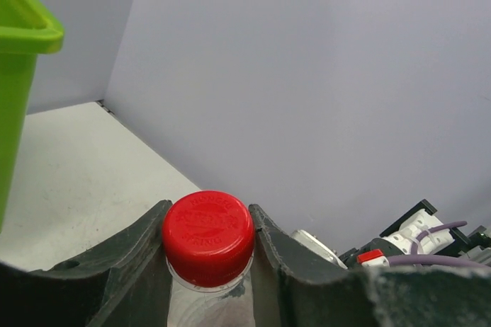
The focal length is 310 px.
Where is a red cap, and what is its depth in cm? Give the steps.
Pixel: (207, 224)
Endpoints: (208, 191), (208, 287)
Apparent size = 287 − 191 = 96 px
Physical size ≈ 3.6 cm
Depth = focal length × physical size / apparent size = 310 × 3.6 / 96 = 11.6 cm
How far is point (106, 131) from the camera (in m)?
0.853
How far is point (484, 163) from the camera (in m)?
0.635
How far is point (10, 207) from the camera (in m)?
0.562
